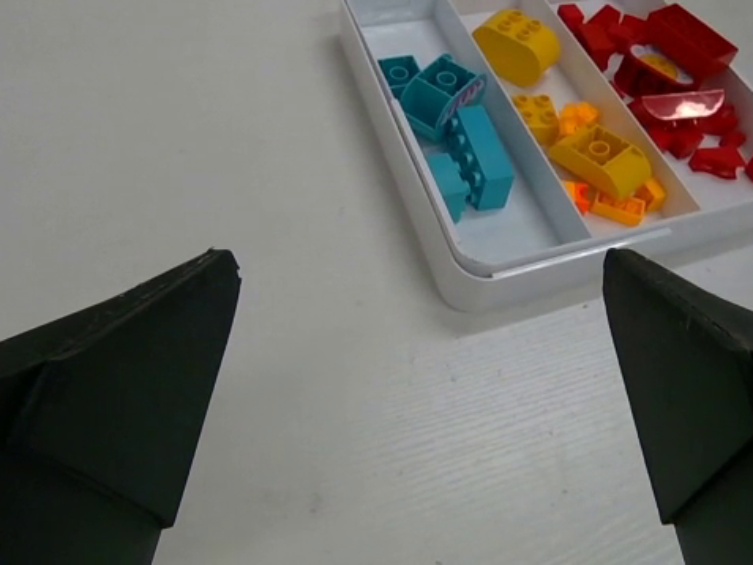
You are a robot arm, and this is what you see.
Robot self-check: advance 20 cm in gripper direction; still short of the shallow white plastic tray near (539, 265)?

no

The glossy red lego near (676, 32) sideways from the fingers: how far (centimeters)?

right by 18.3

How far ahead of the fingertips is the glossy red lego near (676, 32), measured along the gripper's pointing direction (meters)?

0.300

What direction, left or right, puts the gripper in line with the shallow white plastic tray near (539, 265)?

right

